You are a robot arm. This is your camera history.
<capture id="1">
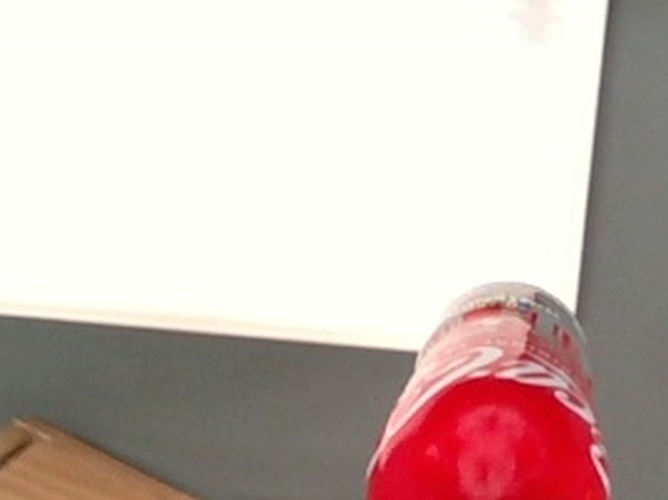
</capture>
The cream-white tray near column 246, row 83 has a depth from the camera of 54.5 centimeters.
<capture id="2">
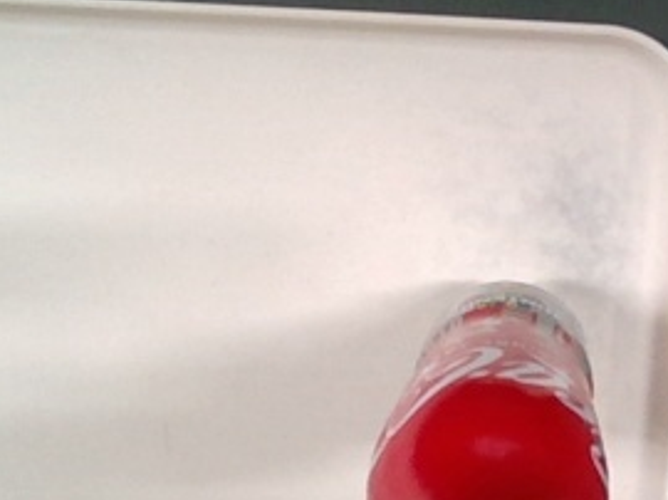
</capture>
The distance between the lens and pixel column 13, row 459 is 37.0 centimeters.
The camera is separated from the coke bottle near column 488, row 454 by 17.9 centimeters.
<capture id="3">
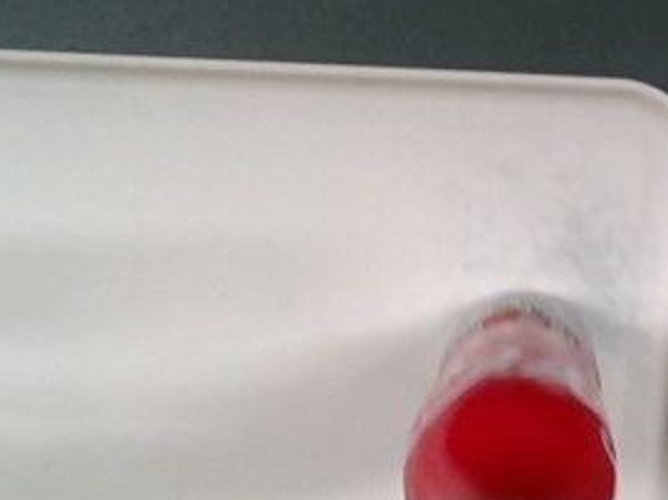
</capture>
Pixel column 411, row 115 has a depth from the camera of 32.0 centimeters.
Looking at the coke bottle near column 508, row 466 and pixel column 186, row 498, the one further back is pixel column 186, row 498.
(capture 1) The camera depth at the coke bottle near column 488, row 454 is 17.8 centimeters.
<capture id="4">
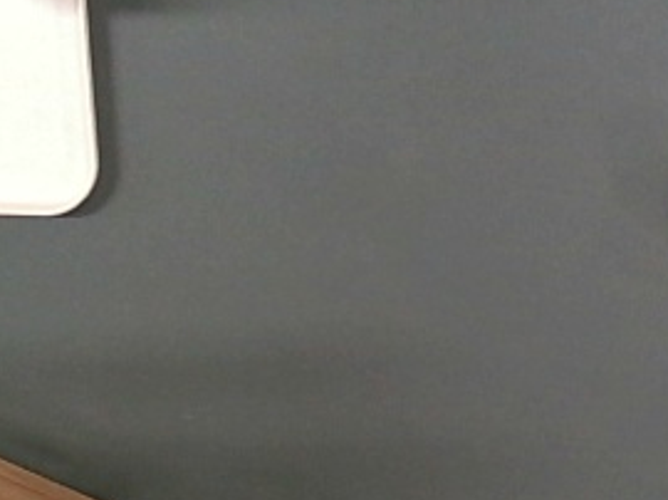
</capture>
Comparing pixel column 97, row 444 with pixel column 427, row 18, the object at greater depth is pixel column 97, row 444.
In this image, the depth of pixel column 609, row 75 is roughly 55.4 centimeters.
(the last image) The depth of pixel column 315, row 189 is 60.4 centimeters.
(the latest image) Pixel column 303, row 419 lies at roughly 63.7 centimeters from the camera.
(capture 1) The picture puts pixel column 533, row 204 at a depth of 52.7 centimeters.
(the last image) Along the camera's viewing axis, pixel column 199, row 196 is 62.0 centimeters out.
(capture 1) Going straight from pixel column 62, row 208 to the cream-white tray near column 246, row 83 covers 12.8 centimeters.
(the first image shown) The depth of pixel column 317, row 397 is 57.2 centimeters.
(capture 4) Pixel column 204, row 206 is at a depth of 62.1 centimeters.
